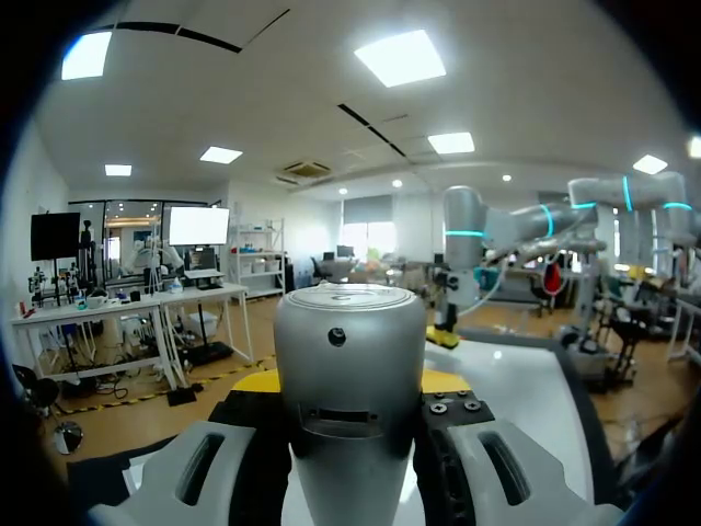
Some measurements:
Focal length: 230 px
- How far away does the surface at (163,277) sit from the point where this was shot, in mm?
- The surface at (163,277) sits about 2178 mm away.
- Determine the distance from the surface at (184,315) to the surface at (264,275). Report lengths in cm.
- Estimated: 256.0 cm.
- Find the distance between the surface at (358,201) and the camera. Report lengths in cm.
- About 562.4 cm from the camera.
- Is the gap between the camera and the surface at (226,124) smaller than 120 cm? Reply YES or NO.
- NO.
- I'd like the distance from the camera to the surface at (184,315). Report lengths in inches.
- That's 94.8 in.
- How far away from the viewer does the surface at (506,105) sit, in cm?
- 160.1 cm from the camera.
